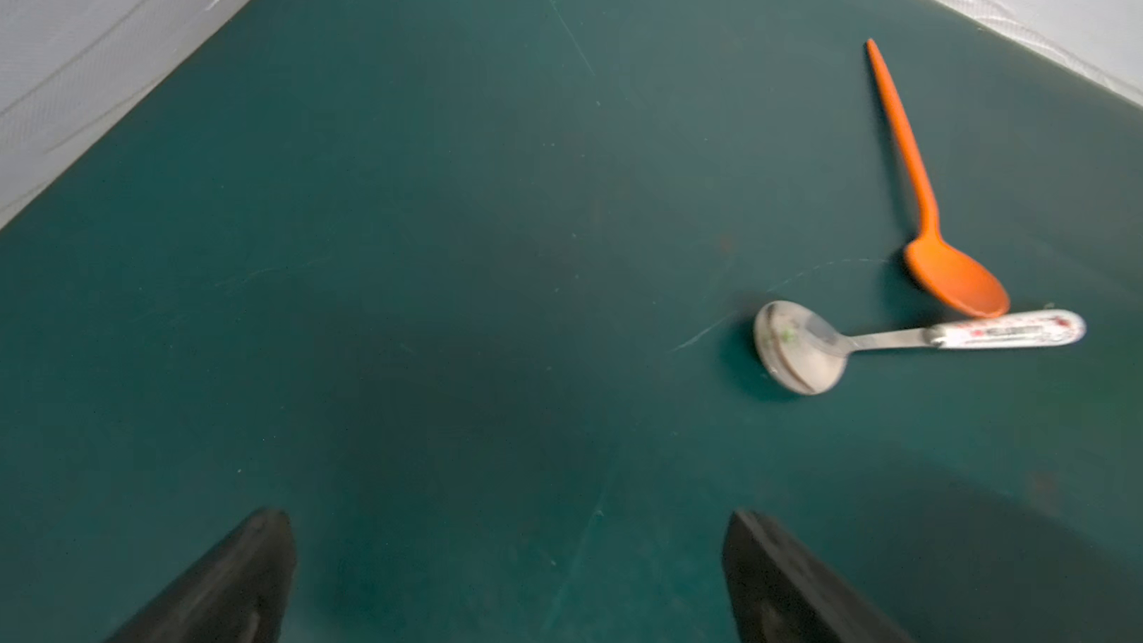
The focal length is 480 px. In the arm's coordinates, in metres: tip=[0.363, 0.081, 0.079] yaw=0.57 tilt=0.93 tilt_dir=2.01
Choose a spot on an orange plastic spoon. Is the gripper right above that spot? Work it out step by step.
Orange plastic spoon: pixel (957, 279)
Spot straight below the gripper: (477, 532)
Error right in the picture ≈ 0.217 m
Error up in the picture ≈ 0.096 m
Picture right, in the arm's axes = (cos(yaw), sin(yaw)) = (cos(0.57), sin(0.57)) = (0.842, 0.540)
Picture up, in the arm's axes = (-sin(yaw), cos(yaw)) = (-0.540, 0.842)
Move = error right × picture right + error up × picture up = 0.217 × (0.842, 0.540) + 0.096 × (-0.540, 0.842) = (0.131, 0.198) m
Goal = tip + move = (0.363, 0.081) + (0.131, 0.198) = (0.494, 0.279) m
Length of the move = √(0.131² + 0.198²) = 0.237 m
Lined up (within 0.02 m)? 0.237 ≥ 0.02, so no
